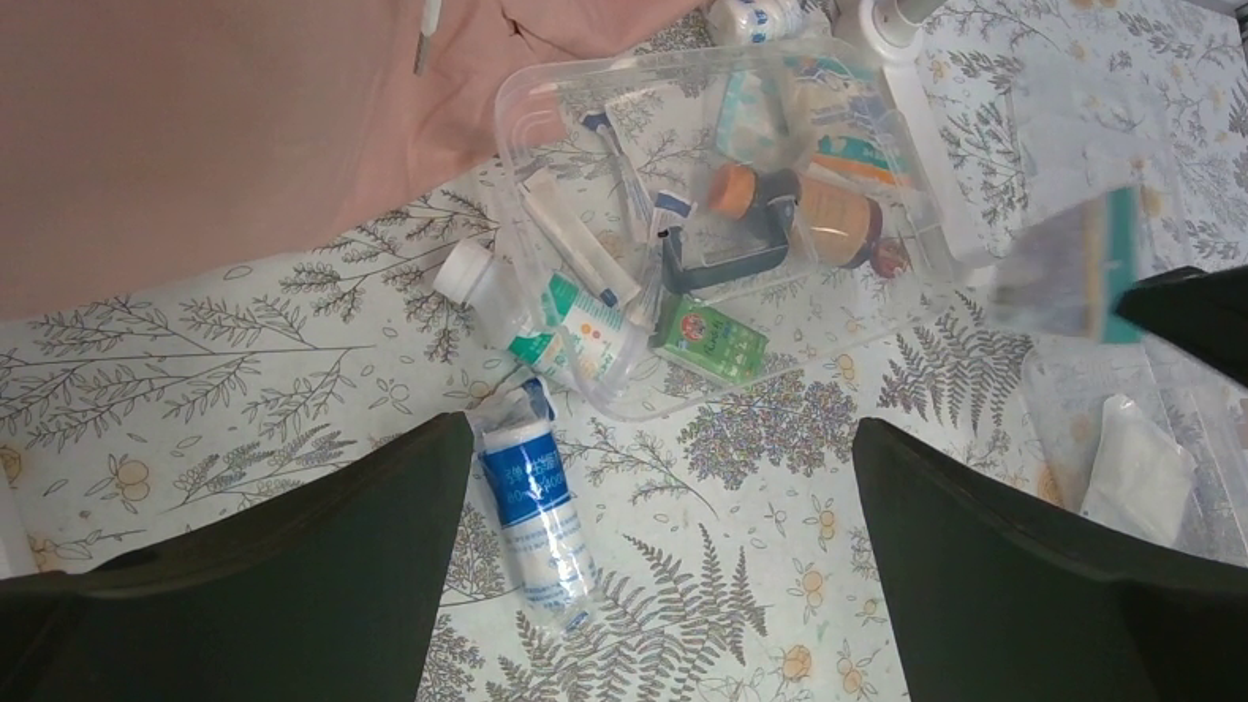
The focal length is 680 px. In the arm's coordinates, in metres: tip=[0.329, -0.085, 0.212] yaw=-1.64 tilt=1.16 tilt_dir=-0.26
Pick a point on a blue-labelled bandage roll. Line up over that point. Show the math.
Blue-labelled bandage roll: at (532, 500)
Spot straight below the gripper: (516, 469)
Offset right in the picture ≈ 0.008 m
Offset up in the picture ≈ -0.013 m
Picture right, in the arm's axes = (cos(yaw), sin(yaw)) = (cos(-1.64), sin(-1.64)) = (-0.069, -0.998)
Picture up, in the arm's axes = (-sin(yaw), cos(yaw)) = (0.998, -0.069)
Move = offset right · picture right + offset up · picture up = 0.008 · (-0.069, -0.998) + (-0.013) · (0.998, -0.069) = (-0.014, -0.007) m
Goal = tip + move = (0.329, -0.085) + (-0.014, -0.007) = (0.315, -0.092) m
Length of the move = √((-0.014)² + (-0.007)²) = 0.016 m
Already lined up (within 0.02 m)? 0.016 < 0.02, so yes
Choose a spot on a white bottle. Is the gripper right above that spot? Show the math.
White bottle: at (555, 312)
Spot straight below the gripper: (516, 469)
Offset right in the picture ≈ 0.011 m
Offset up in the picture ≈ 0.070 m
Picture right, in the arm's axes = (cos(yaw), sin(yaw)) = (cos(-1.64), sin(-1.64)) = (-0.069, -0.998)
Picture up, in the arm's axes = (-sin(yaw), cos(yaw)) = (0.998, -0.069)
Move = offset right · picture right + offset up · picture up = 0.011 · (-0.069, -0.998) + 0.070 · (0.998, -0.069) = (0.069, -0.016) m
Goal = tip + move = (0.329, -0.085) + (0.069, -0.016) = (0.398, -0.101) m
Length of the move = √(0.069² + (-0.016)²) = 0.071 m
Lined up (within 0.02 m)? 0.071 ≥ 0.02, so no
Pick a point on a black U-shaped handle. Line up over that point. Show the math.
Black U-shaped handle: at (720, 256)
Spot straight below the gripper: (516, 469)
Offset right in the picture ≈ 0.102 m
Offset up in the picture ≈ 0.115 m
Picture right, in the arm's axes = (cos(yaw), sin(yaw)) = (cos(-1.64), sin(-1.64)) = (-0.069, -0.998)
Picture up, in the arm's axes = (-sin(yaw), cos(yaw)) = (0.998, -0.069)
Move = offset right · picture right + offset up · picture up = 0.102 · (-0.069, -0.998) + 0.115 · (0.998, -0.069) = (0.108, -0.110) m
Goal = tip + move = (0.329, -0.085) + (0.108, -0.110) = (0.437, -0.195) m
Length of the move = √(0.108² + (-0.110)²) = 0.154 m
Already lined up (within 0.02 m)? 0.154 ≥ 0.02, so no
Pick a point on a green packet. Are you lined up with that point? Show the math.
Green packet: at (712, 342)
Spot straight below the gripper: (516, 469)
Offset right in the picture ≈ 0.103 m
Offset up in the picture ≈ 0.071 m
Picture right, in the arm's axes = (cos(yaw), sin(yaw)) = (cos(-1.64), sin(-1.64)) = (-0.069, -0.998)
Picture up, in the arm's axes = (-sin(yaw), cos(yaw)) = (0.998, -0.069)
Move = offset right · picture right + offset up · picture up = 0.103 · (-0.069, -0.998) + 0.071 · (0.998, -0.069) = (0.064, -0.108) m
Goal = tip + move = (0.329, -0.085) + (0.064, -0.108) = (0.393, -0.193) m
Length of the move = √(0.064² + (-0.108)²) = 0.126 m
Lined up (within 0.02 m)? 0.126 ≥ 0.02, so no
